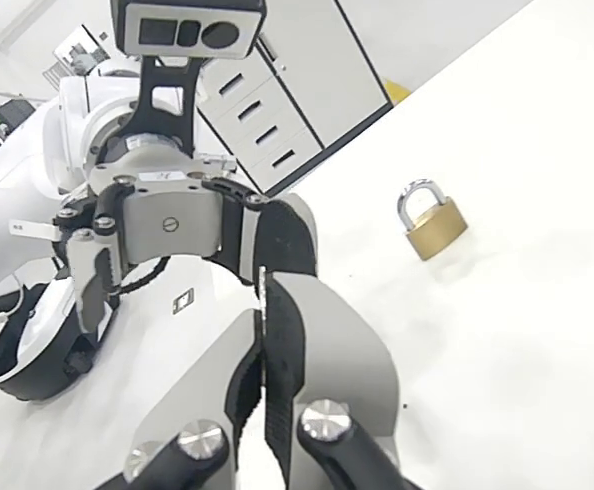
How far off is the brass padlock at 434,223 from whoever took this picture? Reply in plain English.
Answer: The z-distance from the camera to the brass padlock at 434,223 is 386mm.
Can you tell how far the spot at pixel 89,364 is from the camera? Reply in plain English.
Answer: The spot at pixel 89,364 is at a depth of 2300mm.
When you look at this photo, can you tell me which of the two, the spot at pixel 115,232 or the spot at pixel 191,459, is positioned farther away from the camera that took it? Reply in plain English.
Answer: Between the spot at pixel 115,232 and the spot at pixel 191,459, the greater distance from the camera belongs to the spot at pixel 115,232.
How far is the spot at pixel 258,334 from me, looking through this camera? Reply in plain English.
Answer: The scene depth at the spot at pixel 258,334 is 112mm.
In the actual world, the spot at pixel 248,111 is how far from the brass padlock at 434,223? Reply in plain English.
Answer: Between the spot at pixel 248,111 and the brass padlock at 434,223, the distance is 1917mm.
